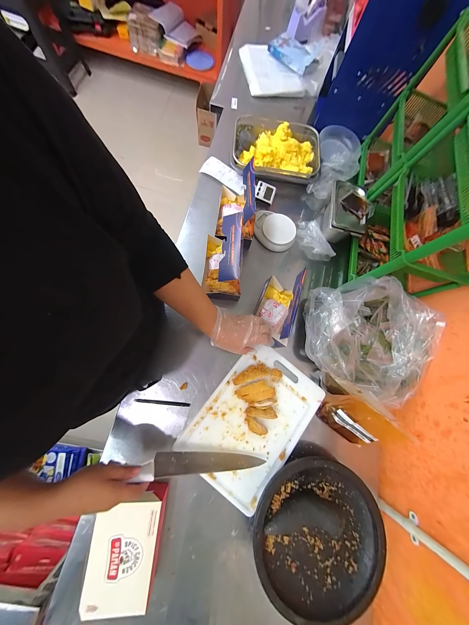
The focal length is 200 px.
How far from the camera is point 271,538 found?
17.05 inches

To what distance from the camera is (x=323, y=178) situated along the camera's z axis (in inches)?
26.99

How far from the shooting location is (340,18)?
105.1 centimetres

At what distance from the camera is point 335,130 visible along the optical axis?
75.0 centimetres

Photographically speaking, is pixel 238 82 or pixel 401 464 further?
pixel 238 82

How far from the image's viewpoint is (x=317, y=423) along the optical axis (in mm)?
870

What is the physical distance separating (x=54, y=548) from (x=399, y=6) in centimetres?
170.1

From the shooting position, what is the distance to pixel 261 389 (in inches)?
20.06

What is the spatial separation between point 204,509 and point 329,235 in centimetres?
82.2

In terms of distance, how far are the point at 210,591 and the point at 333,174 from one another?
120.4cm

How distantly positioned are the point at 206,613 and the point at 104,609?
21.1 centimetres

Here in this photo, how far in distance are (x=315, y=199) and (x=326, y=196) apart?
0.04 metres

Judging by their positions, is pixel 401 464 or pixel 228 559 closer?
pixel 228 559

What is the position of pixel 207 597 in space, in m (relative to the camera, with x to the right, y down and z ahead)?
(-0.059, 0.608, 0.427)

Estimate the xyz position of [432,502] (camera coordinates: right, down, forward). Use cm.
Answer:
(44.4, 42.7, 44.9)

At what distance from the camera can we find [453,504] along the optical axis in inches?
16.41

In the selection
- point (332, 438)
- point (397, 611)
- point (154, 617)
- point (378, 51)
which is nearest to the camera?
point (154, 617)

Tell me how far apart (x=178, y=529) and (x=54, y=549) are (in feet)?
1.37

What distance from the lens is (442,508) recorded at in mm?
431

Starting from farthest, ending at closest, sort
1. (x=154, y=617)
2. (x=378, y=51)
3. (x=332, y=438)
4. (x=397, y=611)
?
(x=332, y=438) > (x=378, y=51) > (x=397, y=611) > (x=154, y=617)

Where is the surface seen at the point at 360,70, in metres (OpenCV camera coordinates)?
(0.394, -0.756, 0.624)

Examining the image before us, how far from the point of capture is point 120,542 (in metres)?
0.38
